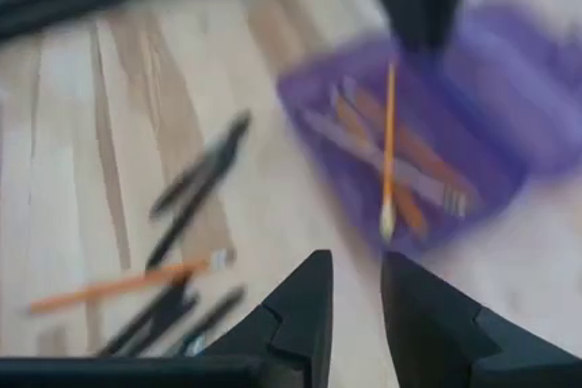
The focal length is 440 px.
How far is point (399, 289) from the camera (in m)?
0.087
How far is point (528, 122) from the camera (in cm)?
40.7
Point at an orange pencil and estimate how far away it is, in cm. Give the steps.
Location: (160, 277)
Endpoints: (28, 311), (234, 255)
Apparent size = sqrt((234 - 28)^2 + (311 - 255)^2) = 213 px
True size ≈ 18.2 cm
Distance from the camera = focal length * true size / apparent size = 440 * 18.2 / 213 = 37.6 cm
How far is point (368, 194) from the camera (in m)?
0.389
